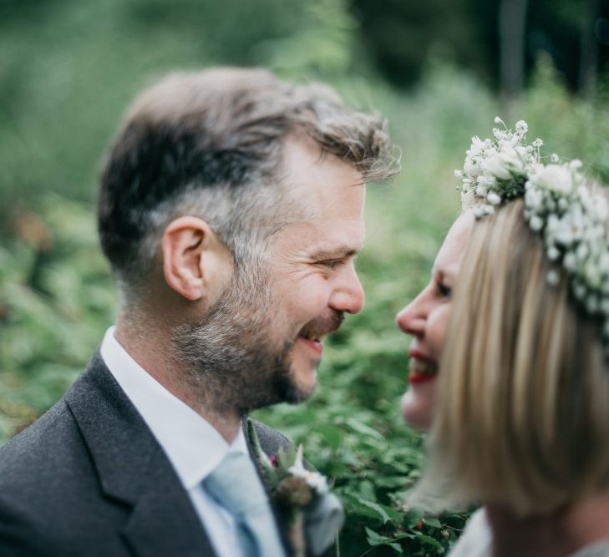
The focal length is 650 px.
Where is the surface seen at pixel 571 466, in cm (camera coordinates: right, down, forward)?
(69, 48, 166)

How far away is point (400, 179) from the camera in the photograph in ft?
24.0

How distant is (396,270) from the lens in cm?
504

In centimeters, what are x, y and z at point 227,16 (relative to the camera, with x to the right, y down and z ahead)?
(-147, -503, 1238)

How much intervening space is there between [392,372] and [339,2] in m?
7.81

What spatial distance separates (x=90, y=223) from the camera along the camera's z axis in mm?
6281

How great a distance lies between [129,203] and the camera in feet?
7.45

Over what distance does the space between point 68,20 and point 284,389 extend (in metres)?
10.7

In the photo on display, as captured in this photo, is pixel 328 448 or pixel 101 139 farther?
pixel 101 139

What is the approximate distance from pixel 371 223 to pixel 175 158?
378 cm

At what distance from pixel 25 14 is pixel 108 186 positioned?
36.0ft

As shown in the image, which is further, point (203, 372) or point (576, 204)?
point (203, 372)

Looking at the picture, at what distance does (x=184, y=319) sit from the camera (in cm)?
231

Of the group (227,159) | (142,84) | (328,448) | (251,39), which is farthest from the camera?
(251,39)

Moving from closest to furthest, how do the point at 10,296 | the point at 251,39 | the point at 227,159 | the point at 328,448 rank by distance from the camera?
the point at 227,159, the point at 328,448, the point at 10,296, the point at 251,39

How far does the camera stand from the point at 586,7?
58.0ft

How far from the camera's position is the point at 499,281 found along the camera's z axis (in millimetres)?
1765

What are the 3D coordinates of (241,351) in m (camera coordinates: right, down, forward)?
(-0.23, 0.26, 2.30)

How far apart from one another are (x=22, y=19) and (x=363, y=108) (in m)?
10.7

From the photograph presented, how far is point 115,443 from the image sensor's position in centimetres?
207

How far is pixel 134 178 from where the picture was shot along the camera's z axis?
225 centimetres

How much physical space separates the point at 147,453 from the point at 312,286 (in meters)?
0.80

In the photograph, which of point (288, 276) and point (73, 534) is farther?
point (288, 276)
